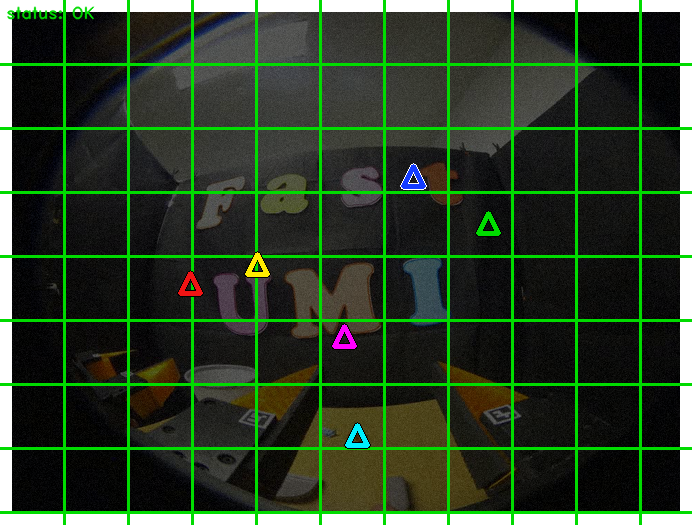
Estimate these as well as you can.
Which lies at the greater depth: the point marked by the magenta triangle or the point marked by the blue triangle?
point marked by the blue triangle
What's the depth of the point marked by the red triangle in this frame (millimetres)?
931
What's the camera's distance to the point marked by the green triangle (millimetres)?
909
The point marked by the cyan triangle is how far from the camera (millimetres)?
505
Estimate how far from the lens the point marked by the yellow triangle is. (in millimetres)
935
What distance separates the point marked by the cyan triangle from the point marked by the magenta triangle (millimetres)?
444
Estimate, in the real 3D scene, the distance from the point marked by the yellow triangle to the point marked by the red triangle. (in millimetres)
420
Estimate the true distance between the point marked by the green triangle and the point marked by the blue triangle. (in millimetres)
463
